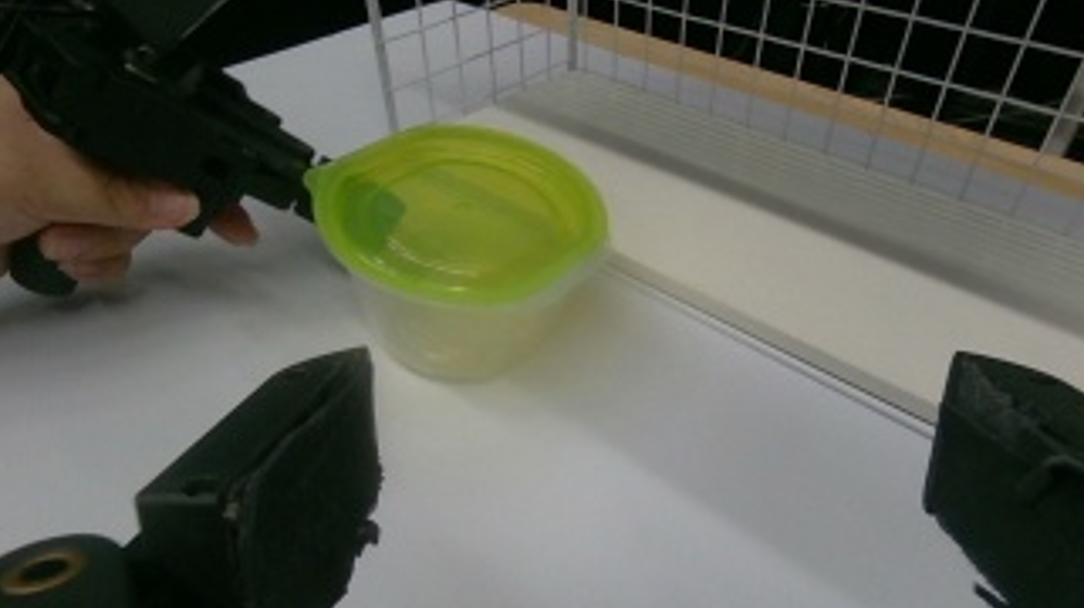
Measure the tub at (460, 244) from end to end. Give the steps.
Real size ≈ 10.2 cm
Opposite edges: (362, 296), (579, 172)
Apparent size = √((579 − 362)² + (296 − 172)²) = 250 px
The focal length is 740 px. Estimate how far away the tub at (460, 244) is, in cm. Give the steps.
Distance from the camera = focal length × real size / apparent size = 740 × 10.2 / 250 = 30.2 cm
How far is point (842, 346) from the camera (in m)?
0.294
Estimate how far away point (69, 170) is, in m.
0.260
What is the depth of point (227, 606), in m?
0.065
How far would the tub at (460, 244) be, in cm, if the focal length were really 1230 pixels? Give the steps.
Distance from the camera = focal length × real size / apparent size = 1230 × 10.2 / 250 = 50.2 cm
